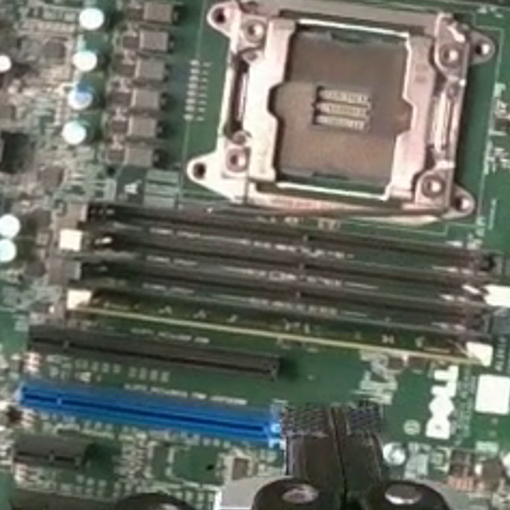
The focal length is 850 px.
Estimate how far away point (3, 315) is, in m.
0.309
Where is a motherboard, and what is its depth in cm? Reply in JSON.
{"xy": [291, 143], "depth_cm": 30.3}
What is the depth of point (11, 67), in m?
0.307
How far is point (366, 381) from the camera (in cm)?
30.6
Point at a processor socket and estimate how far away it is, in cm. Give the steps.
Pixel: (345, 95)
Edges: (223, 97), (459, 122)
Span in pixels = sqrt((459 - 223)^2 + (122 - 97)^2) = 237 px
Real span: about 8.4 cm
Distance from the camera = focal length * real span / span in pixels = 850 * 8.4 / 237 = 30.1 cm
